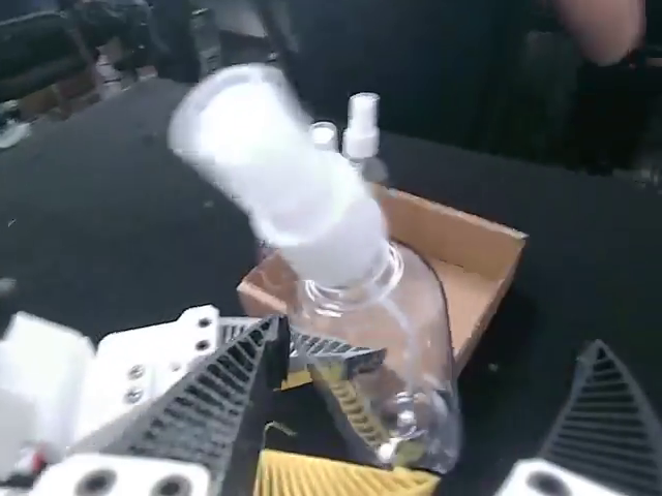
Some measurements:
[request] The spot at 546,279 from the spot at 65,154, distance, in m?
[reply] 0.558 m
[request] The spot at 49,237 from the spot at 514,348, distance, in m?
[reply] 0.455 m
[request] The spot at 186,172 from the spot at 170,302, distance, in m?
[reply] 0.189 m
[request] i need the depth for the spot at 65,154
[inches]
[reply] 22.6 in
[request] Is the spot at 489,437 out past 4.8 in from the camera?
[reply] yes
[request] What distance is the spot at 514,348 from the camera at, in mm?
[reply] 336 mm
